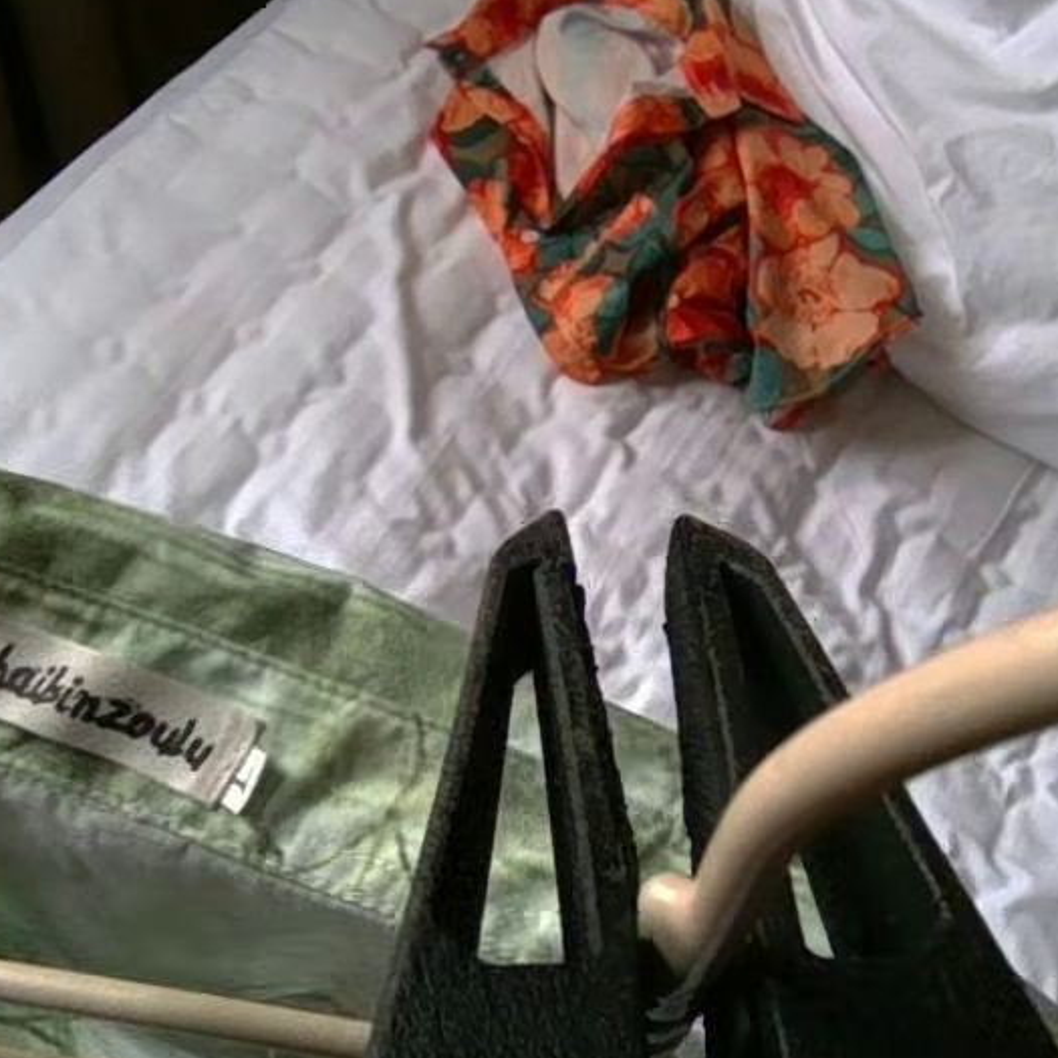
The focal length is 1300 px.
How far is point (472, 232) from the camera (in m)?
0.924
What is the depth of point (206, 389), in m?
0.832
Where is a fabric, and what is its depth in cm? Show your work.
Location: (672, 198)
Opposite edges: (515, 281), (787, 93)
Size in the image = √((787 − 515)² + (281 − 93)²) = 331 px
Physical size ≈ 22.4 cm
Depth = focal length × physical size ÷ size in the image = 1300 × 22.4 ÷ 331 = 88.0 cm
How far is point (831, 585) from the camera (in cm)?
81.0
